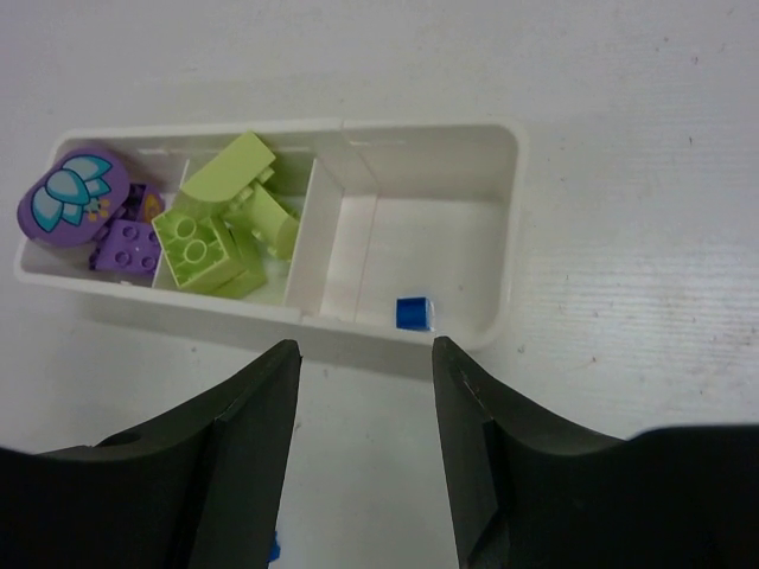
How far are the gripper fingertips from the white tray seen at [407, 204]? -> I'd put it at 0.133 m.
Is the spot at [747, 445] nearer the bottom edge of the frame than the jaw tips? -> Yes.
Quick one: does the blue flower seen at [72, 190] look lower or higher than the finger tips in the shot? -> In the shot, the blue flower seen at [72, 190] appears higher than the finger tips.
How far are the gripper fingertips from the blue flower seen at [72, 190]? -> I'd put it at 0.218 m.
